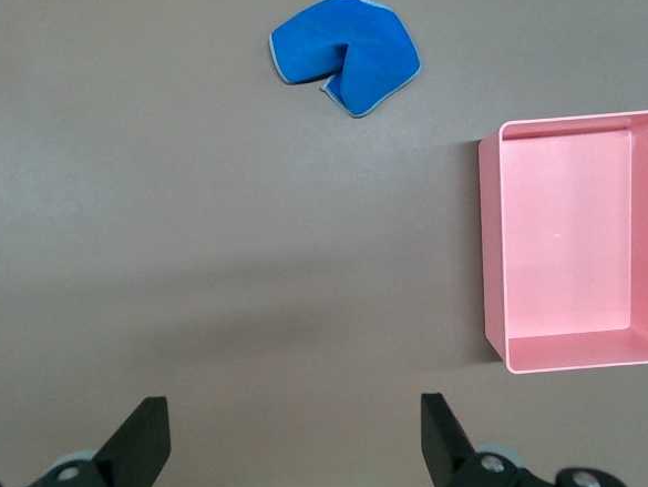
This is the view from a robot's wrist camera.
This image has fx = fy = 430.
whats closer to the camera the surface at [114, 474] or the pink bin near [487, 255]

The surface at [114, 474].

Looking at this photo, what's the depth of the blue cloth near [347, 52]? Answer in inches.

Approx. 22.1 inches.

In this picture, how far from the camera is the surface at [150, 354]? Answer in inches.

Approx. 26.1 inches.

Can you tell if the surface at [116, 357] is more than 15 inches away from the camera?

Yes.

Find the distance between the surface at [456, 313] and the camera. Answer in inches.

Approx. 25.5 inches.

40 inches: is the surface at [229, 3] farther than that from the camera?

No.

